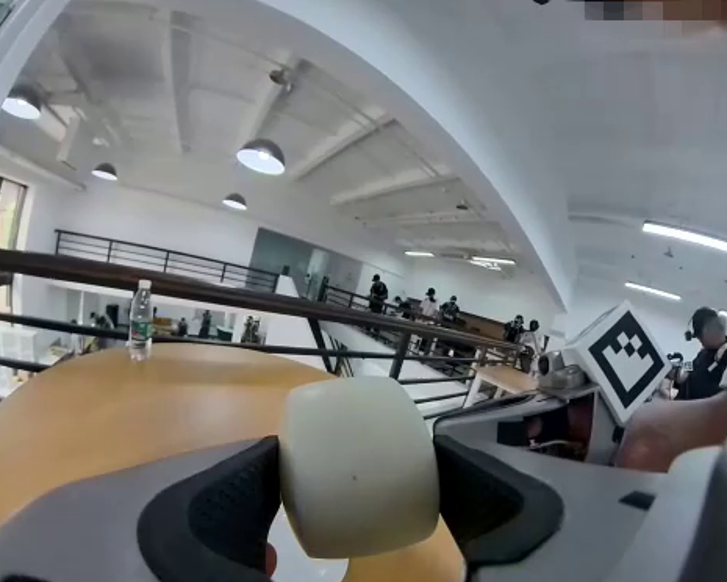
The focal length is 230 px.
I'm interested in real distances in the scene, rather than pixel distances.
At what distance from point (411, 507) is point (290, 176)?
7.05 m

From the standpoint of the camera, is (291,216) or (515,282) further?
(291,216)

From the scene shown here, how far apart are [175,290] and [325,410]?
34.14 inches

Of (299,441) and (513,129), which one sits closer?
(299,441)

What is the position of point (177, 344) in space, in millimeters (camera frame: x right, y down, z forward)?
(-646, 173, 667)

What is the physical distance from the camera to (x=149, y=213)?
436.8 centimetres

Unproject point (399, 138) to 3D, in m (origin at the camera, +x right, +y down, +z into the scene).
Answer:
(0.568, -2.402, 3.400)

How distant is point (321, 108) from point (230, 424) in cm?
439.4

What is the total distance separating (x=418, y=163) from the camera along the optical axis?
4314 mm

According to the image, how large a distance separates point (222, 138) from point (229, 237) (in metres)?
2.46

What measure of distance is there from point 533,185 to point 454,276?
4369 millimetres

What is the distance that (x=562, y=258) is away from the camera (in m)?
3.62

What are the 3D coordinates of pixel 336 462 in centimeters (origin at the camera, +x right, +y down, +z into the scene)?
(-1.1, 7.0, 8.1)

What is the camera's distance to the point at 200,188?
5021mm

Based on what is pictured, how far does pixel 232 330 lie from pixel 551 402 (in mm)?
6461

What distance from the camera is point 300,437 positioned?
3.37 inches

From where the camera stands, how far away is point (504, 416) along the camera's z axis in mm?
143

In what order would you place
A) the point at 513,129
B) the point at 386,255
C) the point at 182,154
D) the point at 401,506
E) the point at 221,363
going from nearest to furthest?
1. the point at 401,506
2. the point at 221,363
3. the point at 513,129
4. the point at 182,154
5. the point at 386,255

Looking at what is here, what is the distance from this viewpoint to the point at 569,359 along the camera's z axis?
0.17 meters

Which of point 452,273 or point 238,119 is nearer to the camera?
point 238,119

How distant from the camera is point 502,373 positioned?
6.152 ft

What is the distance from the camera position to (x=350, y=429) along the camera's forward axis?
0.288 feet

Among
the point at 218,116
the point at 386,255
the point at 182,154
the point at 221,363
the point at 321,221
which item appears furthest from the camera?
the point at 386,255
